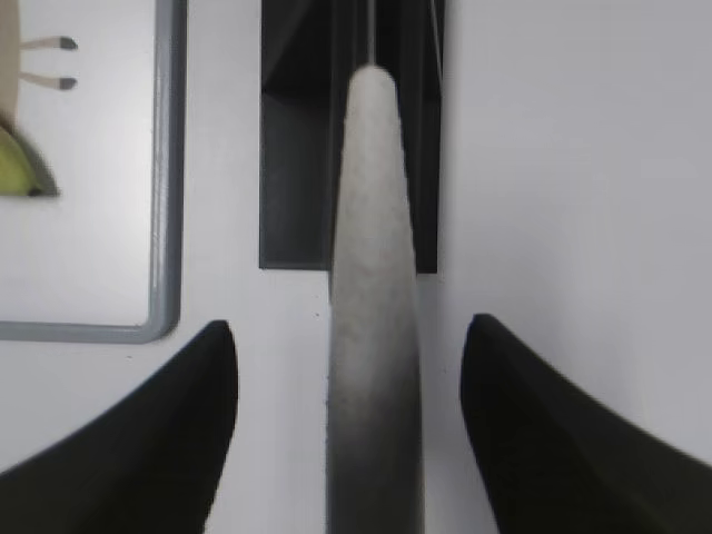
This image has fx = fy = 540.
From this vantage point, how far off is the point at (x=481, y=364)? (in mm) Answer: 107 mm
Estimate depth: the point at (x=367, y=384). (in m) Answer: 0.096 m
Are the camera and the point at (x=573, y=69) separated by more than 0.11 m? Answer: yes
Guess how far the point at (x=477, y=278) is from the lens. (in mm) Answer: 246 mm
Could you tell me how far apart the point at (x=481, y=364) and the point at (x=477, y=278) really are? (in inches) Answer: 5.6 in
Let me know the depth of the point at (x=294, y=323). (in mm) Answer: 241 mm
